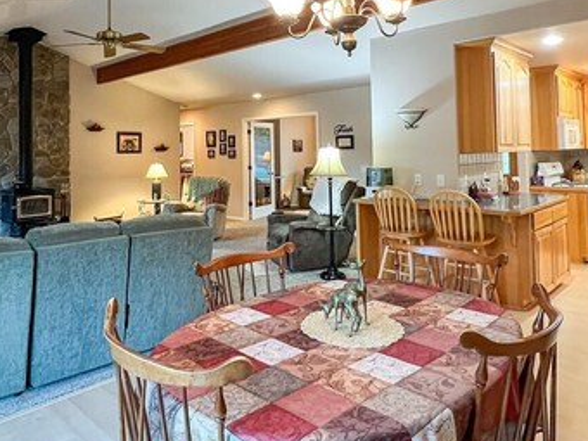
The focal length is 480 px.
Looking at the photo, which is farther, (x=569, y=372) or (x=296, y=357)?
(x=569, y=372)

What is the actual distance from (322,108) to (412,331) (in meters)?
7.11

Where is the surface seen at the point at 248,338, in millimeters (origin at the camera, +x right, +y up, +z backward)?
(-164, -391, -1647)

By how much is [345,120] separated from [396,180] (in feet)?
11.8

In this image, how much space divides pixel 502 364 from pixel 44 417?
2.22 meters

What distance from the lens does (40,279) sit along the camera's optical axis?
103 inches

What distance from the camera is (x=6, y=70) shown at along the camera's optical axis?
6466mm

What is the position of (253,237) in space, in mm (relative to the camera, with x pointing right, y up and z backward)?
(-685, -248, -7641)

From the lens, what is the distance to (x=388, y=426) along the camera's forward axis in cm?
116

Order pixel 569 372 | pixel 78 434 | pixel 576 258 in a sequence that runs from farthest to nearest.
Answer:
pixel 576 258 > pixel 569 372 > pixel 78 434

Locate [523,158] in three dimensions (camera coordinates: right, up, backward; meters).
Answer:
(2.65, 0.76, -5.85)

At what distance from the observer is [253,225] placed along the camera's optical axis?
888 cm

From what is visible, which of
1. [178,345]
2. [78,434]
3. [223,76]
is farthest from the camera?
[223,76]

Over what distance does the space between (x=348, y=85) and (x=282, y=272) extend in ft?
20.1

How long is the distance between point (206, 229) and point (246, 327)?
5.96 feet

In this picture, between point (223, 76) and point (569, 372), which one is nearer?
point (569, 372)

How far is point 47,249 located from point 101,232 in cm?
34

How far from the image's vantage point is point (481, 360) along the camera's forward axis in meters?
1.24

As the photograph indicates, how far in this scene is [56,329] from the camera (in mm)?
2728

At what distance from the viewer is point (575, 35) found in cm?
426

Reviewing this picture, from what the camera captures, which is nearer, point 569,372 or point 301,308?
point 301,308

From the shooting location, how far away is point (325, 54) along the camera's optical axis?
6305mm

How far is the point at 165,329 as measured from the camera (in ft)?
10.8
